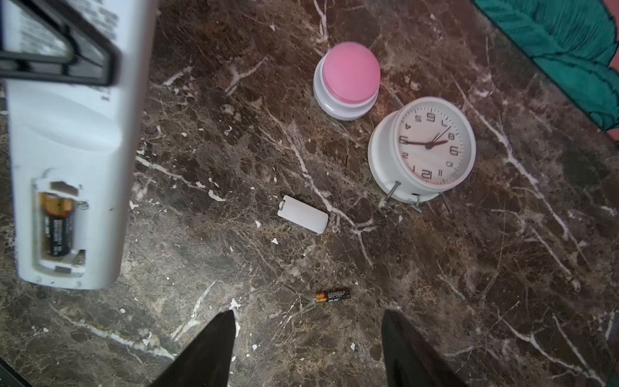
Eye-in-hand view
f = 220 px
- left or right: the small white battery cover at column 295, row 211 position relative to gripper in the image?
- Left.
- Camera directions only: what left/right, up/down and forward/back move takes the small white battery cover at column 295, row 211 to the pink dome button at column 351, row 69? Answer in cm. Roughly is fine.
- Right 7 cm, up 16 cm, forward 0 cm.
